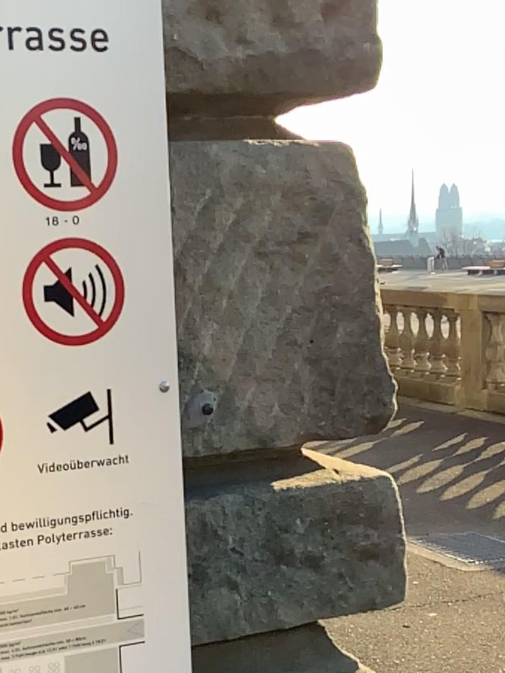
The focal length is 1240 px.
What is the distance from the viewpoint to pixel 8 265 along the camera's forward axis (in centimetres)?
144

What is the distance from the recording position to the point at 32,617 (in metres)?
1.48

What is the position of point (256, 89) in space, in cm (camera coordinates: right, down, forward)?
(0, -36, 188)

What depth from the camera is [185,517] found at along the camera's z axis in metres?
1.74

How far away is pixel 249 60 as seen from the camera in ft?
6.10

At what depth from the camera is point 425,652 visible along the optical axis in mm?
4430

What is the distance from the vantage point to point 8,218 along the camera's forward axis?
144cm

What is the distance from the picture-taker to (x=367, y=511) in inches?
73.0

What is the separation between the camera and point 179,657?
1.56 meters

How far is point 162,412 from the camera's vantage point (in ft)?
5.05
